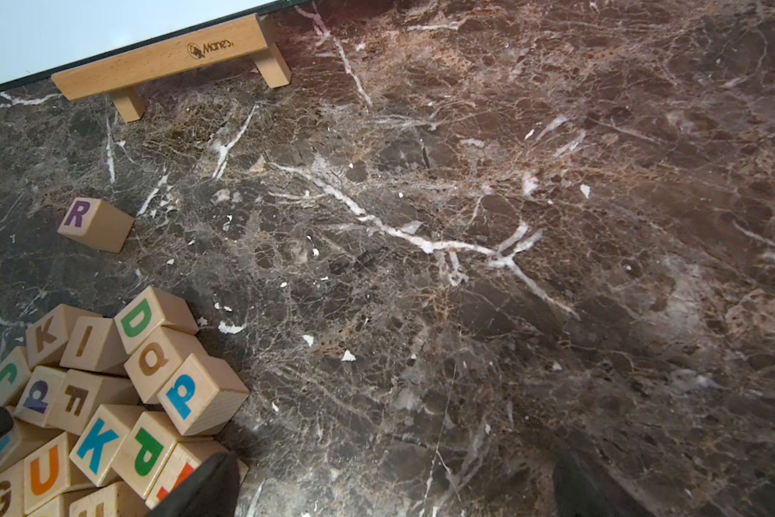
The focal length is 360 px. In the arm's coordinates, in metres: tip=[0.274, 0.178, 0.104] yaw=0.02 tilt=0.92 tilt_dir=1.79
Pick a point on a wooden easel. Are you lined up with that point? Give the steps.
Wooden easel: pixel (245, 37)
Going straight down, the gripper lands at: (438, 457)
Gap right in the image ≈ -0.118 m
Gap up in the image ≈ 0.249 m
Image right, in the arm's axes = (cos(yaw), sin(yaw)) = (cos(0.02), sin(0.02)) = (1.000, 0.020)
Image up, in the arm's axes = (-sin(yaw), cos(yaw)) = (-0.020, 1.000)
Move = gap right × image right + gap up × image up = -0.118 × (1.000, 0.020) + 0.249 × (-0.020, 1.000) = (-0.123, 0.247) m
Goal = tip + move = (0.274, 0.178) + (-0.123, 0.247) = (0.151, 0.425) m
Distance to move = √((-0.123)² + 0.247²) = 0.276 m
Lined up (within 0.02 m)? 0.276 ≥ 0.02, so no
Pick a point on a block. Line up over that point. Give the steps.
Block: pixel (203, 394)
Going straight down, the gripper lands at: (438, 457)
Gap right in the image ≈ -0.120 m
Gap up in the image ≈ 0.026 m
Image right, in the arm's axes = (cos(yaw), sin(yaw)) = (cos(0.02), sin(0.02)) = (1.000, 0.020)
Image up, in the arm's axes = (-sin(yaw), cos(yaw)) = (-0.020, 1.000)
Move = gap right × image right + gap up × image up = -0.120 × (1.000, 0.020) + 0.026 × (-0.020, 1.000) = (-0.121, 0.024) m
Goal = tip + move = (0.274, 0.178) + (-0.121, 0.024) = (0.153, 0.202) m
Distance to move = √((-0.121)² + 0.024²) = 0.123 m
Lined up before moving (within 0.02 m)? 0.123 ≥ 0.02, so no
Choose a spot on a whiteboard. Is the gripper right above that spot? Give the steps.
Whiteboard: pixel (12, 8)
Going straight down, the gripper lands at: (438, 457)
Gap right in the image ≈ -0.301 m
Gap up in the image ≈ 0.285 m
Image right, in the arm's axes = (cos(yaw), sin(yaw)) = (cos(0.02), sin(0.02)) = (1.000, 0.020)
Image up, in the arm's axes = (-sin(yaw), cos(yaw)) = (-0.020, 1.000)
Move = gap right × image right + gap up × image up = -0.301 × (1.000, 0.020) + 0.285 × (-0.020, 1.000) = (-0.307, 0.279) m
Goal = tip + move = (0.274, 0.178) + (-0.307, 0.279) = (-0.033, 0.457) m
Distance to move = √((-0.307)² + 0.279²) = 0.415 m
Lined up (within 0.02 m)? 0.415 ≥ 0.02, so no
